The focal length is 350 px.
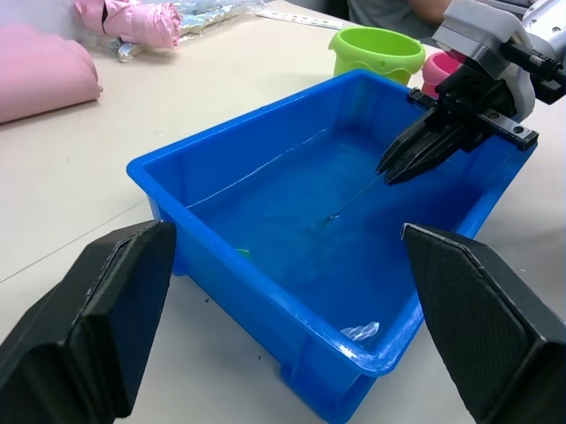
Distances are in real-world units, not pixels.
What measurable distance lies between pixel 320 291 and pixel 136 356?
0.18 metres

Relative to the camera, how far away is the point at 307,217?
11.27 inches

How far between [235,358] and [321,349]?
0.227 feet

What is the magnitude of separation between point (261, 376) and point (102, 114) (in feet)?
1.19

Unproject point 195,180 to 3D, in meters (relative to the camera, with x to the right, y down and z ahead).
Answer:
(-0.063, -0.022, 0.260)

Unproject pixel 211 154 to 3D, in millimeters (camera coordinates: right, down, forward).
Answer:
(-49, -41, 256)

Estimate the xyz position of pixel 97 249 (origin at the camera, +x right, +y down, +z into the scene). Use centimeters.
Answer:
(-3.6, 0.8, 7.0)

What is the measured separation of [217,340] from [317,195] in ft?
0.49

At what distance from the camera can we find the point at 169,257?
3.55 inches

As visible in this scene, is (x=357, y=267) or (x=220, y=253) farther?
(x=357, y=267)

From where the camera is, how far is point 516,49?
0.640 ft

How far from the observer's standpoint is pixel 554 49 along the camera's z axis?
0.699 feet

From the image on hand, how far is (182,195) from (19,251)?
127 mm

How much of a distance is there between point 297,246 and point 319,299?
4.7cm

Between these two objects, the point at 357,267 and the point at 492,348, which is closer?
the point at 492,348

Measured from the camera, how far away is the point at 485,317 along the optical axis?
0.206 ft

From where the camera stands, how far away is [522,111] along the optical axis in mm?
242

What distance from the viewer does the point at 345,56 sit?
0.41 metres

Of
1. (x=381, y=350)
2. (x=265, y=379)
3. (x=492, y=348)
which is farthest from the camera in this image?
(x=265, y=379)

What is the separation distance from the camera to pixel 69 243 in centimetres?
26.3

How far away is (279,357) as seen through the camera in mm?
202

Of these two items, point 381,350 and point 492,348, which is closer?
point 492,348

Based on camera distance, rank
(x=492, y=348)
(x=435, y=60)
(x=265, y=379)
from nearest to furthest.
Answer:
1. (x=492, y=348)
2. (x=265, y=379)
3. (x=435, y=60)
